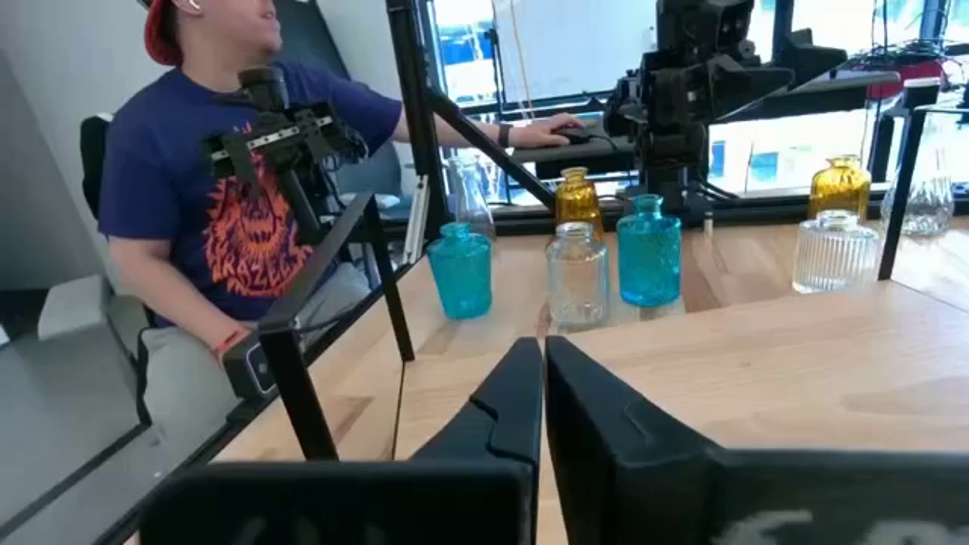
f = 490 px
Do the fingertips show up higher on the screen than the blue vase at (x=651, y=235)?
no
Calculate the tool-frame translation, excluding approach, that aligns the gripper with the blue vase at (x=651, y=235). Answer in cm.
right: 14.4 centimeters, then down: 8.1 centimeters
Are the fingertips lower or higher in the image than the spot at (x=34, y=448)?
higher
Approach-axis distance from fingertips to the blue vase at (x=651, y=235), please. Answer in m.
0.373 meters
